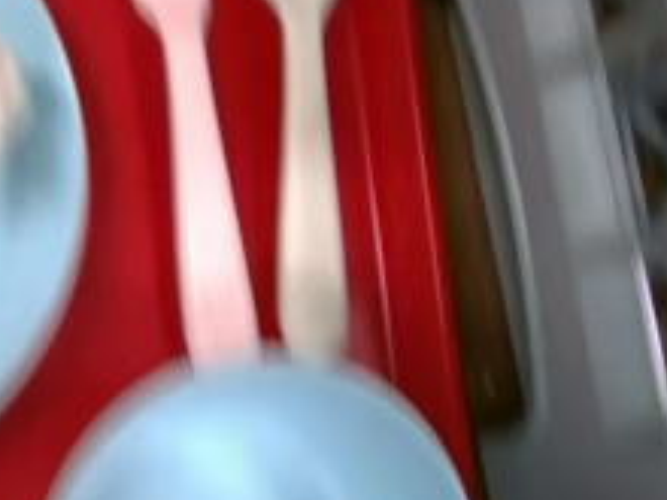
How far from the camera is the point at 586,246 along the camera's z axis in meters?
0.28

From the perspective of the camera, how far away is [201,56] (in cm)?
29.1

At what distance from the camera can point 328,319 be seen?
0.977 feet

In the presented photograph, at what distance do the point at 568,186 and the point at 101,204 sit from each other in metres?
0.13

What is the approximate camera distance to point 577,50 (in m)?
0.28

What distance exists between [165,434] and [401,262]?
9.4 cm

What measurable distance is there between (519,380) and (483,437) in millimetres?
24

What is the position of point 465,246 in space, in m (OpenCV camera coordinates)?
(0.040, 0.000, 0.323)

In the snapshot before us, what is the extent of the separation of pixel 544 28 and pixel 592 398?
0.10m

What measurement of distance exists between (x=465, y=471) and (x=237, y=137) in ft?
0.40

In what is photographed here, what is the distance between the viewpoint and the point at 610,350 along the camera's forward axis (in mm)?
281

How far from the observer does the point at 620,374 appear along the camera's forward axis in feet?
0.92

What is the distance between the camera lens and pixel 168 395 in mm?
246

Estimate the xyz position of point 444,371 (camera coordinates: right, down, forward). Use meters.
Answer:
(0.032, 0.037, 0.309)

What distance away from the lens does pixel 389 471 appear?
0.889 ft

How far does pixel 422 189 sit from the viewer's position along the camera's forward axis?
0.31 meters

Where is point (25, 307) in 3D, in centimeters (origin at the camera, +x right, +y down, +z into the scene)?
(-8.0, 1.5, 24.8)

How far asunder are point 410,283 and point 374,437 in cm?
5.9
